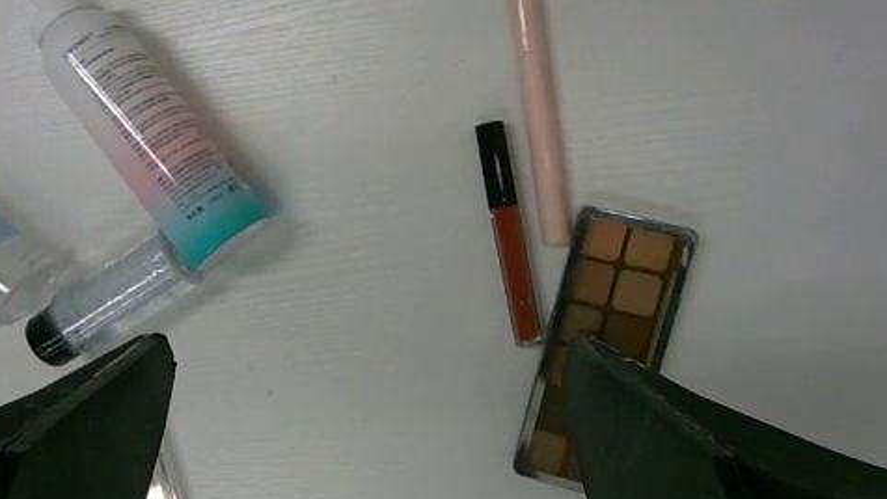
Would you be wrong to say the eyeshadow palette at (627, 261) is in neither the centre nor the right of the picture?
yes
To put the eyeshadow palette at the image centre by sliding the object itself, should it move left or right?
left
